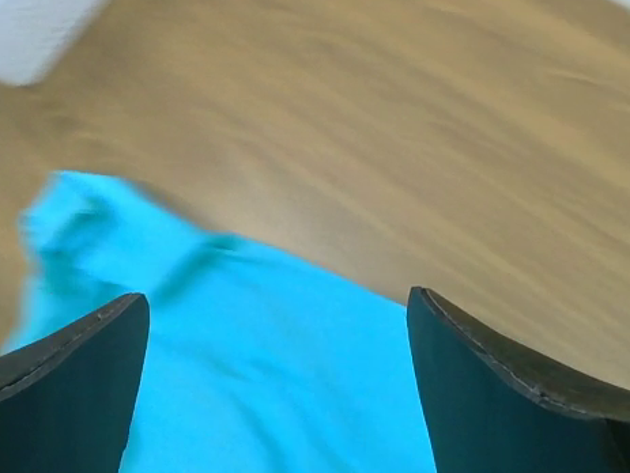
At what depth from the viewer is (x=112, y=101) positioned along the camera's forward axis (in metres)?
0.41

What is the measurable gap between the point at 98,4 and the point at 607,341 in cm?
44.1

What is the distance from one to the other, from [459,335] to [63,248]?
339 millimetres

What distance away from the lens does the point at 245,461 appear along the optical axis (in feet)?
1.07

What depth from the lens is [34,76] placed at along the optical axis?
0.42m

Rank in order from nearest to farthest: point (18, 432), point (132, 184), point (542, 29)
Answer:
point (18, 432) → point (542, 29) → point (132, 184)

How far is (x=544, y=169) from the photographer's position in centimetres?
34.0

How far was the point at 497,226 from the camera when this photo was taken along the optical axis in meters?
0.34

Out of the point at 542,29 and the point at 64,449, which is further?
the point at 542,29

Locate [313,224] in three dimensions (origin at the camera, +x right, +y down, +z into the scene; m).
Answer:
(-0.001, -0.008, 0.359)

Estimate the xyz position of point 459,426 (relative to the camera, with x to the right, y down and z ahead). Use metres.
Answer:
(0.028, 0.037, 0.107)

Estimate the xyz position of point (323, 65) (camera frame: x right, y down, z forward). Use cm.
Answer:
(0.6, -12.3, 38.6)

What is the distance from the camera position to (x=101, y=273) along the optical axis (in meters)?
0.37

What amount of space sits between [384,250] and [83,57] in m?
0.29

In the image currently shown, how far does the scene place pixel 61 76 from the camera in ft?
1.41

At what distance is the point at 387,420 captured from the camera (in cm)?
32.0

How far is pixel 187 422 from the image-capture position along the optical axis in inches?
13.31

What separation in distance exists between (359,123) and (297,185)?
6.1cm

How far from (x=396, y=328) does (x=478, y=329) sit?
0.725ft

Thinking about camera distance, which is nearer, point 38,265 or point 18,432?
point 18,432

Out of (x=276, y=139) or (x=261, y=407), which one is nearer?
(x=261, y=407)

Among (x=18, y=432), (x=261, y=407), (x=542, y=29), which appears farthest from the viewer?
(x=542, y=29)

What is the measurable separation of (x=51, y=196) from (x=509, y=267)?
0.32m
